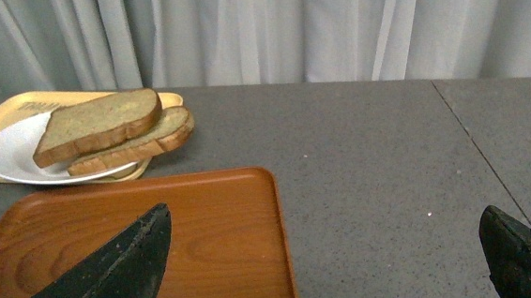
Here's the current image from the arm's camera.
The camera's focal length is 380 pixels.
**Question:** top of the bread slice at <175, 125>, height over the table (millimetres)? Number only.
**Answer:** 58

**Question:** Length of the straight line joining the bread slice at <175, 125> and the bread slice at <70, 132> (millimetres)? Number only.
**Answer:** 125

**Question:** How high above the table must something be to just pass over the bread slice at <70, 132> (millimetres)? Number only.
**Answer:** 69

